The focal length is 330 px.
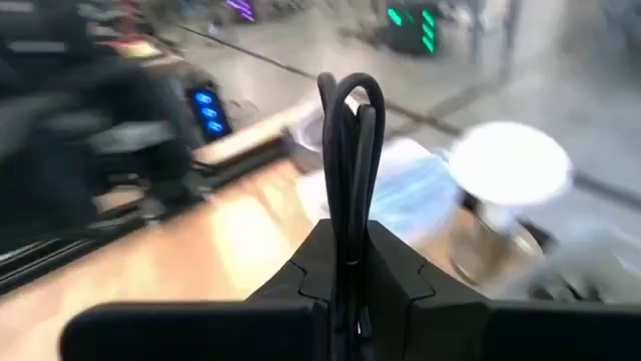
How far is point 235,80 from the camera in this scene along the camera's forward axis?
12.399ft

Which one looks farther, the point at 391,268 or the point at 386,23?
the point at 386,23

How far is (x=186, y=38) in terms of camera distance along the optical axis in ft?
15.77

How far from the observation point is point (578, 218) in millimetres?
1431

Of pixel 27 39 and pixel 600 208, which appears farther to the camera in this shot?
pixel 600 208

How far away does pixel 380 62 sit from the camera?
3.40m

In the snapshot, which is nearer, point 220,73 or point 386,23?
point 386,23

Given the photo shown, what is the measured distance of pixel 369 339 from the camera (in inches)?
3.50

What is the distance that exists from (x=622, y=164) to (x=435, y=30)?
2.12 meters

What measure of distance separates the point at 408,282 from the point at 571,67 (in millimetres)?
3276

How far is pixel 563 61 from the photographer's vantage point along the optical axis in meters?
2.65

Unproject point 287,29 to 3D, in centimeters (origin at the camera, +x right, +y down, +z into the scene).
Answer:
(-49.1, -235.5, 512.3)

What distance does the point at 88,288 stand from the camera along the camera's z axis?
50.0cm

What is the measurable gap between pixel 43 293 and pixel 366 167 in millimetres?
640

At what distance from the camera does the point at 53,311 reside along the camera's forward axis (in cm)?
47.7

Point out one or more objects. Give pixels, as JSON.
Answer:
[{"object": "black USB cable", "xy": [350, 130]}]

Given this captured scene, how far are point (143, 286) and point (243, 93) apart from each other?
124.04 inches

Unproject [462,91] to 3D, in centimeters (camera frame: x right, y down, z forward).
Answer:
(113.4, -69.0, 256.9)
